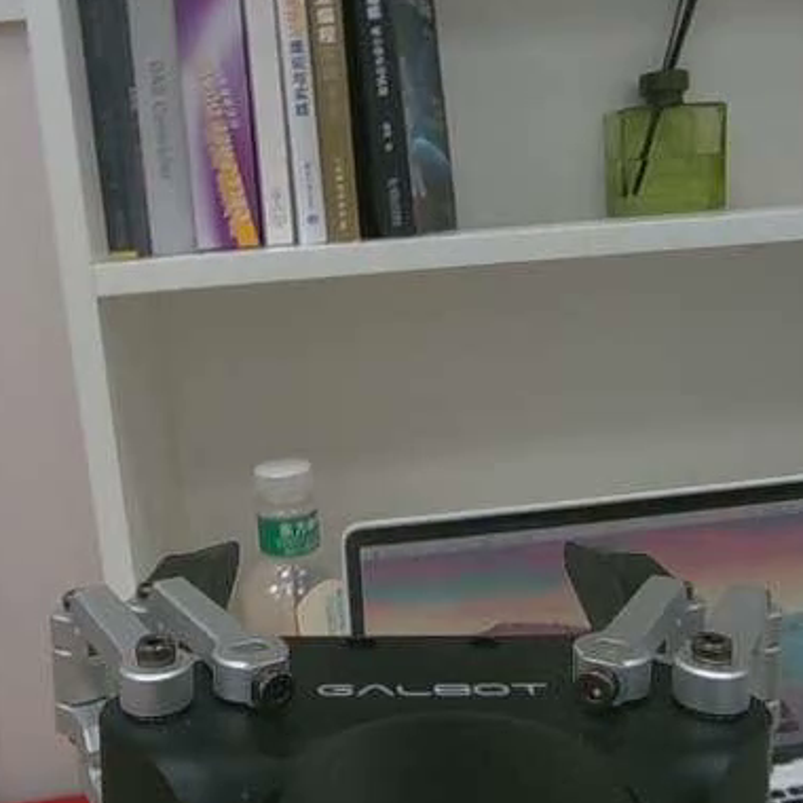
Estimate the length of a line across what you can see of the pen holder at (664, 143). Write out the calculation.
Physical span ≈ 9.8 cm
Endpoints: (605, 143), (725, 143)
Apparent span = 725 - 605 = 120 px
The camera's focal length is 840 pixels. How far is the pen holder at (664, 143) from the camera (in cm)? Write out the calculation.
Distance = focal length × physical span / apparent span = 840 × 9.8 / 120 = 68.6 cm
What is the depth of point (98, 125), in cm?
50.0
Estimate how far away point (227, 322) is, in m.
0.711
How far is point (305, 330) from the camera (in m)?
0.719
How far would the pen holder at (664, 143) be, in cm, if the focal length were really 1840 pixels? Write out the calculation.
Distance = focal length × physical span / apparent span = 1840 × 9.8 / 120 = 150.3 cm
